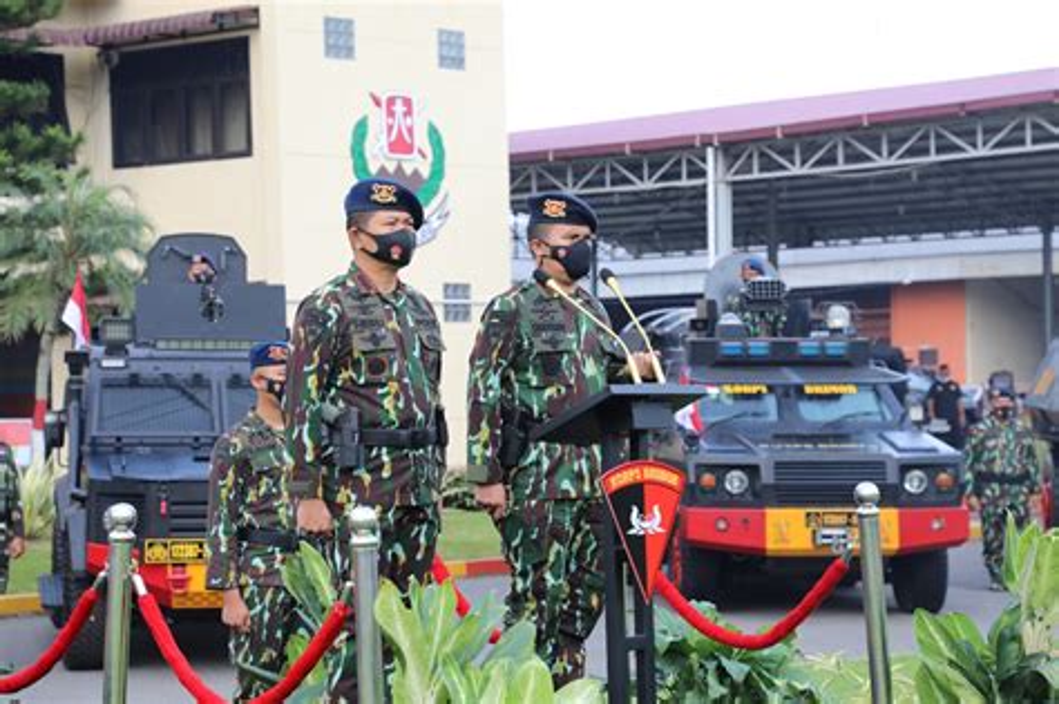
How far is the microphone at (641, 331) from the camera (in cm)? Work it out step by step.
Edge pixels: (603, 268), (666, 381)
True size across the view: about 40.7 cm
Size in the image = sqrt((666 - 603)^2 + (381 - 268)^2) = 129 px
Focal length: about 2100 px
Depth = focal length * true size / size in the image = 2100 * 40.7 / 129 = 662.6 cm
